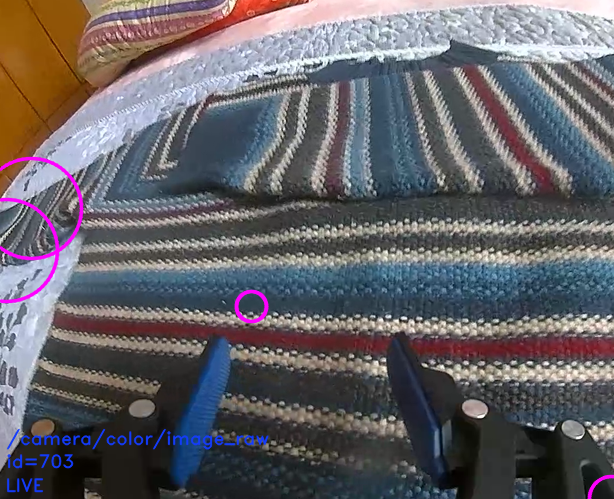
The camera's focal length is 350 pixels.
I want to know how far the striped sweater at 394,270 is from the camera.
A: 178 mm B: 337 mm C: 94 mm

A: 178 mm

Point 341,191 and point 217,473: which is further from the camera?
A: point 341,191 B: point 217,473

A: point 341,191

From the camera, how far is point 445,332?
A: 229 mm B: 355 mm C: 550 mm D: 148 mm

D: 148 mm

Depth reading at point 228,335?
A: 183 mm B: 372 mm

A: 183 mm

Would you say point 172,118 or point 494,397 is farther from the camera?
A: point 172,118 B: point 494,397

A: point 172,118

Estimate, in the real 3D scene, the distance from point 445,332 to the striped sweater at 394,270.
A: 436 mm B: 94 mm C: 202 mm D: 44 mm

D: 44 mm

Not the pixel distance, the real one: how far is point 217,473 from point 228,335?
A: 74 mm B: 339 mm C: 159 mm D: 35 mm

A: 74 mm

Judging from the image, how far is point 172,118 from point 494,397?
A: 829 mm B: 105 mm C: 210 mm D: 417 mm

D: 417 mm

